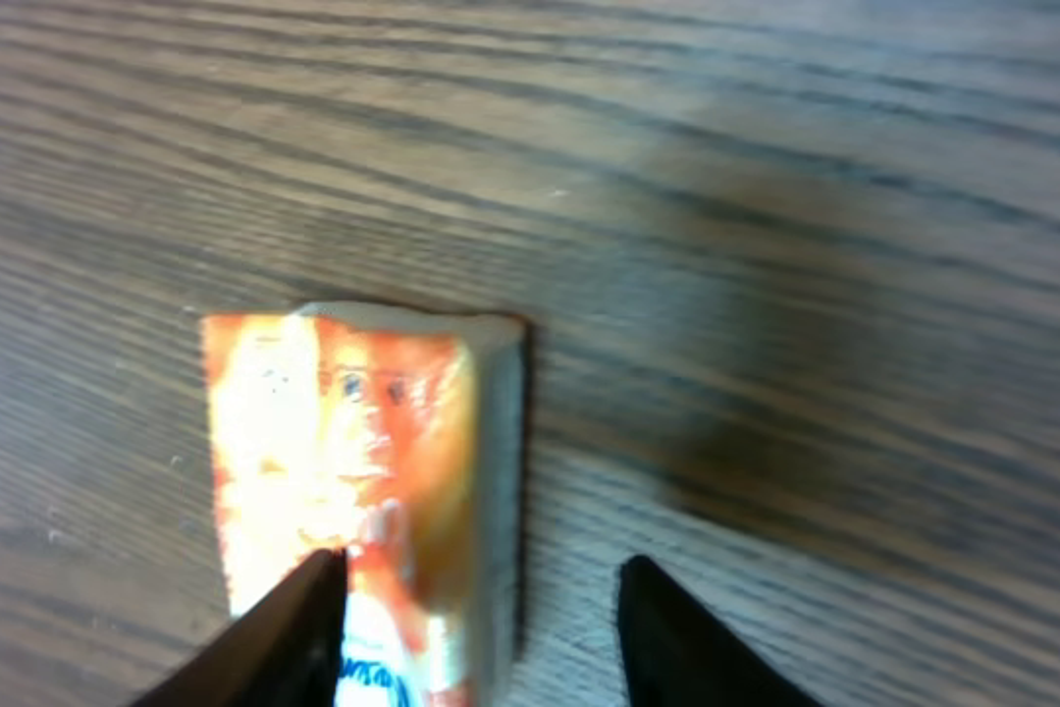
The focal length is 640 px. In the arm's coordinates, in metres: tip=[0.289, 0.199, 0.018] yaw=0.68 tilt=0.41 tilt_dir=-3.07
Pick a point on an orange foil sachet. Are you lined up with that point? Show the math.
Orange foil sachet: pixel (368, 391)
Where the gripper would land: (522, 529)
Offset right in the image ≈ -0.021 m
Offset up in the image ≈ 0.027 m
Image right, in the arm's axes = (cos(yaw), sin(yaw)) = (cos(0.68), sin(0.68)) = (0.778, 0.629)
Image up, in the arm's axes = (-sin(yaw), cos(yaw)) = (-0.629, 0.778)
Move = offset right * image right + offset up * image up = -0.021 * (0.778, 0.629) + 0.027 * (-0.629, 0.778) = (-0.033, 0.008) m
Goal = tip + move = (0.289, 0.199) + (-0.033, 0.008) = (0.256, 0.207) m
Length of the move = sqrt((-0.033)^2 + 0.008^2) = 0.034 m
Lined up (within 0.02 m)? 0.034 >= 0.02, so no
